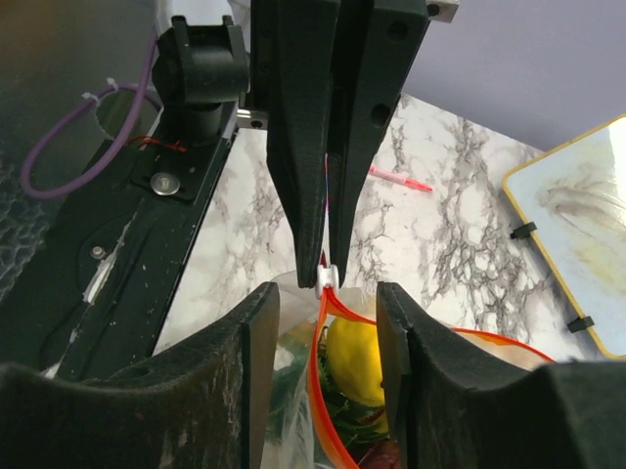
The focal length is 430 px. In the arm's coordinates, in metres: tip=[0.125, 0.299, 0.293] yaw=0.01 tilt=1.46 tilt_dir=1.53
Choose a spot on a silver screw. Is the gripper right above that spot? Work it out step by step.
Silver screw: at (163, 181)
Going straight down, the gripper lands at: (218, 422)
Error right in the picture ≈ -0.095 m
Error up in the picture ≈ 0.237 m
Picture right, in the arm's axes = (cos(yaw), sin(yaw)) = (cos(0.01), sin(0.01)) = (1.000, 0.010)
Picture up, in the arm's axes = (-sin(yaw), cos(yaw)) = (-0.010, 1.000)
Move = error right × picture right + error up × picture up = -0.095 × (1.000, 0.010) + 0.237 × (-0.010, 1.000) = (-0.097, 0.236) m
New position = tip + move = (0.125, 0.299) + (-0.097, 0.236) = (0.028, 0.535) m
Length of the move = √((-0.097)² + 0.236²) = 0.255 m
Lined up (within 0.02 m)? 0.255 ≥ 0.02, so no
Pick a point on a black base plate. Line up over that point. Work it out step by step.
Black base plate: at (126, 244)
Going straight down, the gripper lands at: (218, 422)
Error right in the picture ≈ -0.111 m
Error up in the picture ≈ 0.156 m
Picture right, in the arm's axes = (cos(yaw), sin(yaw)) = (cos(0.01), sin(0.01)) = (1.000, 0.010)
Picture up, in the arm's axes = (-sin(yaw), cos(yaw)) = (-0.010, 1.000)
Move = error right × picture right + error up × picture up = -0.111 × (1.000, 0.010) + 0.156 × (-0.010, 1.000) = (-0.113, 0.155) m
New position = tip + move = (0.125, 0.299) + (-0.113, 0.155) = (0.012, 0.454) m
Length of the move = √((-0.113)² + 0.155²) = 0.192 m
Lined up before moving (within 0.02 m)? 0.192 ≥ 0.02, so no
